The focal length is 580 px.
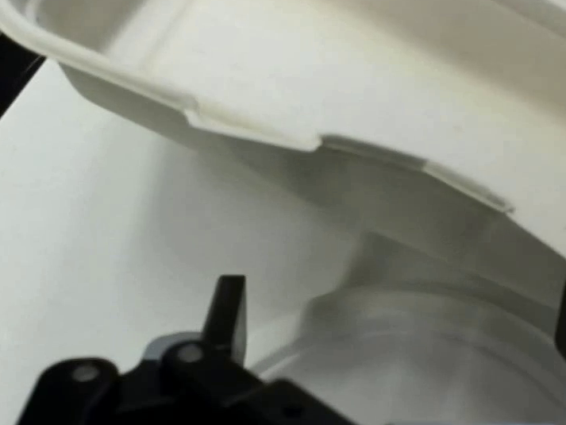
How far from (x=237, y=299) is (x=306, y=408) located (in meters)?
0.052

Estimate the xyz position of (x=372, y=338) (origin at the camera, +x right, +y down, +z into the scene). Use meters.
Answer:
(0.035, 0.049, 0.222)

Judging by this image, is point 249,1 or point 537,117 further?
point 537,117

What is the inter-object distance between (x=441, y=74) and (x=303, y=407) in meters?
0.186

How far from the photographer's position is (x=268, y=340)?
21.3 centimetres

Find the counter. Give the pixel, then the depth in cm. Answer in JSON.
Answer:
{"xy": [17, 291], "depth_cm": 21.1}

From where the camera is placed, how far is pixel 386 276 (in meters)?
0.239

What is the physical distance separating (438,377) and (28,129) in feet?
0.609

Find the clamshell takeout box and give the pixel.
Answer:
[398,86]

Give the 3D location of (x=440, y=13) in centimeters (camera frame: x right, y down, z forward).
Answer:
(6.2, -7.8, 23.2)

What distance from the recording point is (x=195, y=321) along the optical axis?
0.729ft

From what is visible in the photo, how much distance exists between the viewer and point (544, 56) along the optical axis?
23.5 cm

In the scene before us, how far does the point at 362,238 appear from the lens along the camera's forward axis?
9.51 inches

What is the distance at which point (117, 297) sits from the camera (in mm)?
218

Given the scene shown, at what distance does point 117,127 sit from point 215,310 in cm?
12.4

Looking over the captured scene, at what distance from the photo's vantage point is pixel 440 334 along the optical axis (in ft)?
0.747

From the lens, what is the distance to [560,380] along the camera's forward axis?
22.5 centimetres
